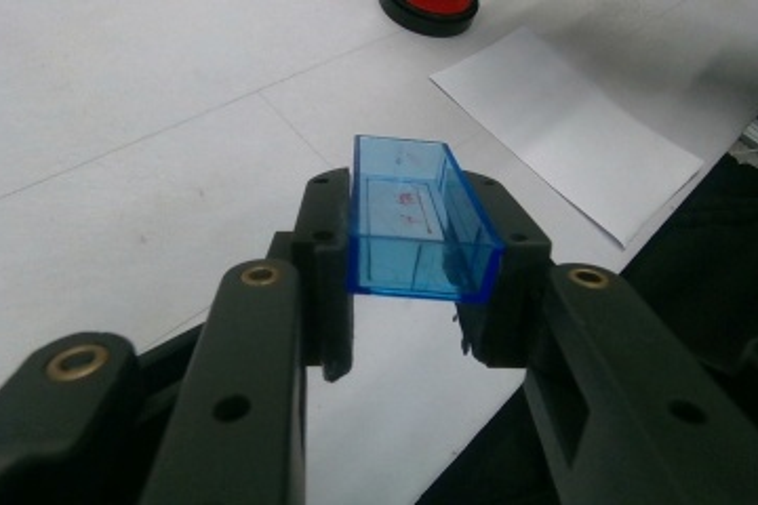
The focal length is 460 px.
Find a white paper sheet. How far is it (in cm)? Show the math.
Position in the image: (611, 165)
Edge pixels: (481, 51), (661, 203)
Size in pixels = sqrt((661 - 481)^2 + (203 - 51)^2) = 236 px
Real size: about 14.7 cm
Depth = focal length * real size / size in pixels = 460 * 14.7 / 236 = 28.7 cm
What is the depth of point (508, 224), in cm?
9.4
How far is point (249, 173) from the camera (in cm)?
21.8
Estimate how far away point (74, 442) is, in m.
0.050
